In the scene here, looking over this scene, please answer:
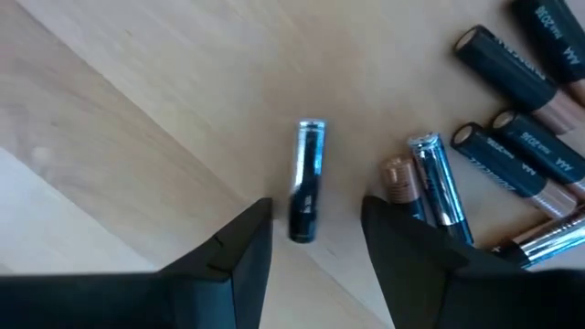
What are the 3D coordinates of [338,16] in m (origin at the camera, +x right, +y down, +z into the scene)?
(0.015, -0.046, 0.092)

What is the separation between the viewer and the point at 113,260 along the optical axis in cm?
12.2

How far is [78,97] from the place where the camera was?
103 millimetres

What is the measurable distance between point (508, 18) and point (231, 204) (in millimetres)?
108

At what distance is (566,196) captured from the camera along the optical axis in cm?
9.7

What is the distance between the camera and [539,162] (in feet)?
0.307

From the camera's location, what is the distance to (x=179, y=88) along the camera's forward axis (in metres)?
0.100

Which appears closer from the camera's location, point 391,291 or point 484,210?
point 391,291

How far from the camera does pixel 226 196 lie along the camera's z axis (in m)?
0.110

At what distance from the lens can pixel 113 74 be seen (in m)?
0.100

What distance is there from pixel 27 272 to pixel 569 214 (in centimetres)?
21.3

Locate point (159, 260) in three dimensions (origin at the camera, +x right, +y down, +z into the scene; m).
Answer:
(-0.054, 0.039, 0.119)

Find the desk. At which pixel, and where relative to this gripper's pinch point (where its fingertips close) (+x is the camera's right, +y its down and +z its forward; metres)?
(138,110), offset (-0.064, -0.037, -0.006)

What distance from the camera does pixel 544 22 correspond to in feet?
0.272

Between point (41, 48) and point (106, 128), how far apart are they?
0.107 ft

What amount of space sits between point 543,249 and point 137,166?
14.9 centimetres
